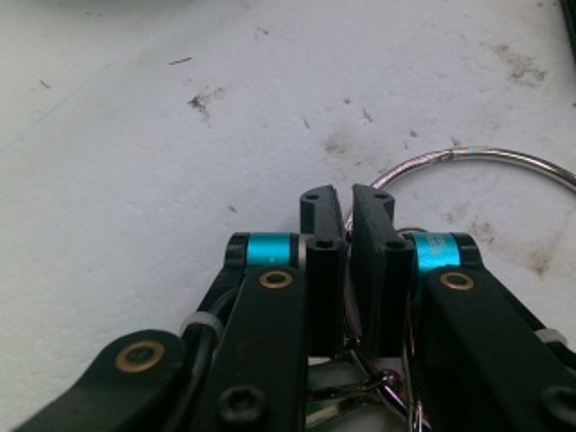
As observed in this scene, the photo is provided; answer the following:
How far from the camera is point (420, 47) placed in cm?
14.3

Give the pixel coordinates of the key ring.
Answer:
(557, 189)

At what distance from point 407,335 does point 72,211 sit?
103 millimetres

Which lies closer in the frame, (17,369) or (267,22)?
(17,369)

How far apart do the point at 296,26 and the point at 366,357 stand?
125mm

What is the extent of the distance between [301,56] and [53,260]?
10.6 cm

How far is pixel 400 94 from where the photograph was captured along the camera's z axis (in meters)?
0.134

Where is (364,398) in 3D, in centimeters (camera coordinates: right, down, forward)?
(1.7, 4.0, 8.5)

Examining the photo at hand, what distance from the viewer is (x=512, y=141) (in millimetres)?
124

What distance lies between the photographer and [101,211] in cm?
12.1

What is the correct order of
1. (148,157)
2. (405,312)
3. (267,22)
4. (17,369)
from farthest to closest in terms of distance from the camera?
1. (267,22)
2. (148,157)
3. (17,369)
4. (405,312)

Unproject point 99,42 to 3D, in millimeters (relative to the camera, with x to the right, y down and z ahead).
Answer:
(-73, -67, 153)

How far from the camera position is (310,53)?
5.70 inches

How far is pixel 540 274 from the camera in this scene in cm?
10.4

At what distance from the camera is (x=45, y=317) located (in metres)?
0.108

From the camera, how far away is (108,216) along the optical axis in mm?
120

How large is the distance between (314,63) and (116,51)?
0.248 ft

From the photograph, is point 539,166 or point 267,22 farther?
point 267,22
